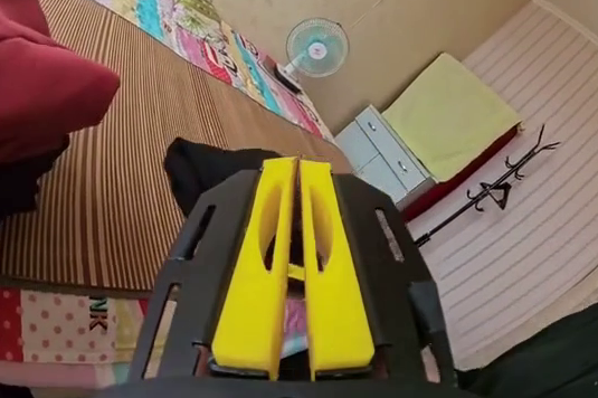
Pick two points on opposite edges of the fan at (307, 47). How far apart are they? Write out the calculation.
True size: about 39.3 cm
Edge pixels: (296, 26), (322, 76)
Size in pixels = sqrt((322 - 296)^2 + (76 - 26)^2) = 56 px
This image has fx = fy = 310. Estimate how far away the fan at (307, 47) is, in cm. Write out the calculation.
Distance from the camera = focal length * true size / size in pixels = 310 * 39.3 / 56 = 217.6 cm
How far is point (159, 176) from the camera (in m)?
0.62
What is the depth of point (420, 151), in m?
2.96
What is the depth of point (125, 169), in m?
0.54
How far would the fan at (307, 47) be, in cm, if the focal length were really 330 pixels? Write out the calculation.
Distance from the camera = focal length * true size / size in pixels = 330 * 39.3 / 56 = 231.6 cm
